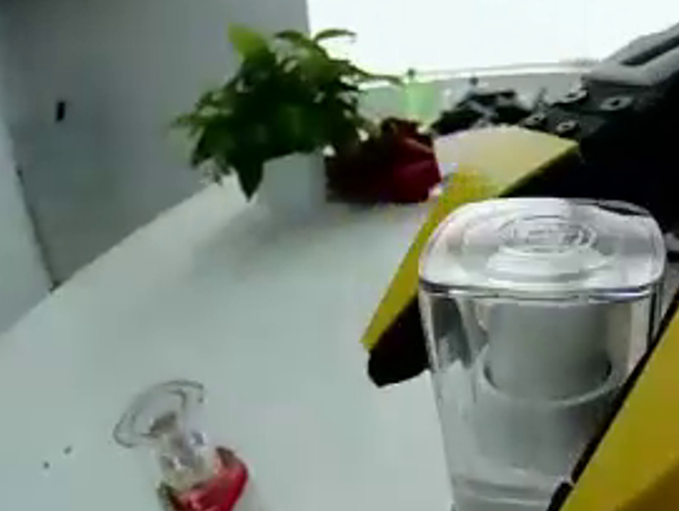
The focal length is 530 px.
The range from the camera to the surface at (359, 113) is 96 cm.
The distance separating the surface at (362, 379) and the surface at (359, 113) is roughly 61 cm.
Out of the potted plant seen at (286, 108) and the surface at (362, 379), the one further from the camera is the potted plant seen at (286, 108).
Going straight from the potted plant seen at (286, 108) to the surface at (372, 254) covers 30 cm.
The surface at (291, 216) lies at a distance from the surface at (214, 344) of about 40 cm.
